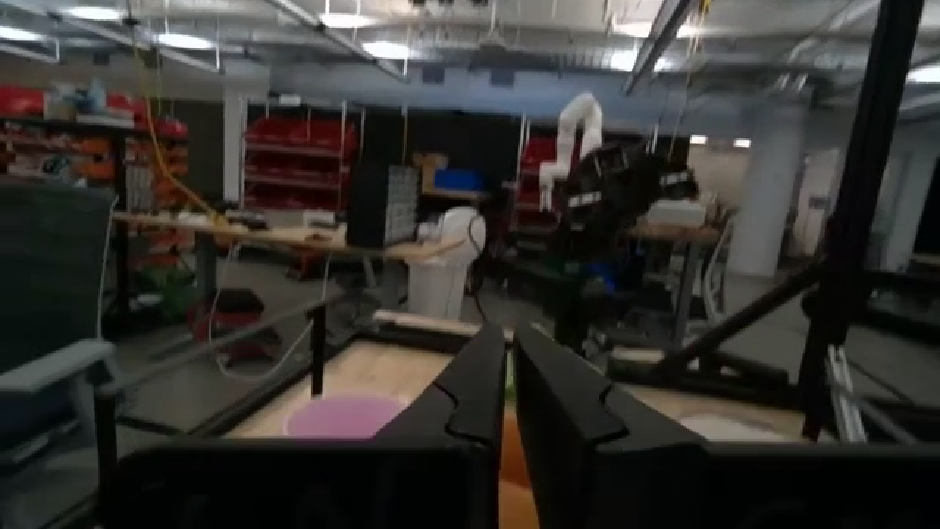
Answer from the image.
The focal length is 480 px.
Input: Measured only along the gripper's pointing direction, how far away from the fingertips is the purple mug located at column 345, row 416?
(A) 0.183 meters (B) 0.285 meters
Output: A
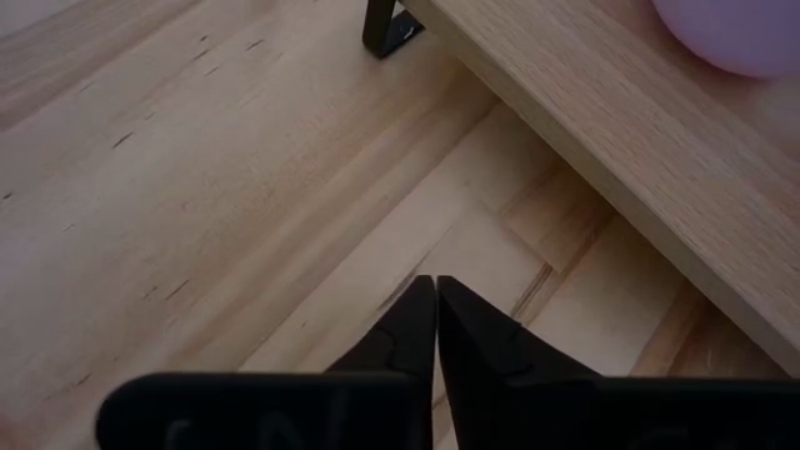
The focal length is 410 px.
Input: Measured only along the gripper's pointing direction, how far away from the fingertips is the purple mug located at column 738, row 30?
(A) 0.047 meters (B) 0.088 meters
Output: A
